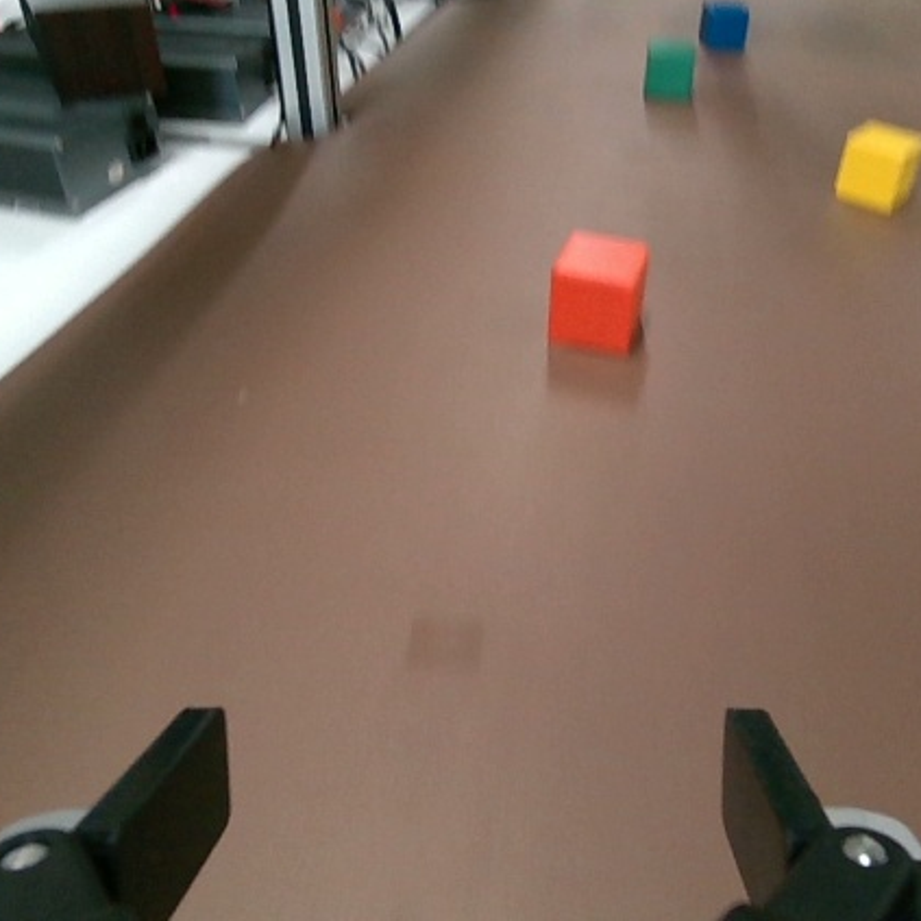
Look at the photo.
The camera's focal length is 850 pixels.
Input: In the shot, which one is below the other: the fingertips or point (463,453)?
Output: The fingertips
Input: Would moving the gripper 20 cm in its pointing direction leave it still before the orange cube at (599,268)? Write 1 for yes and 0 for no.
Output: 1
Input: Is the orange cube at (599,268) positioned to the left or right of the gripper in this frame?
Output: Right
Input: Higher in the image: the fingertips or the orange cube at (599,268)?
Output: The orange cube at (599,268)
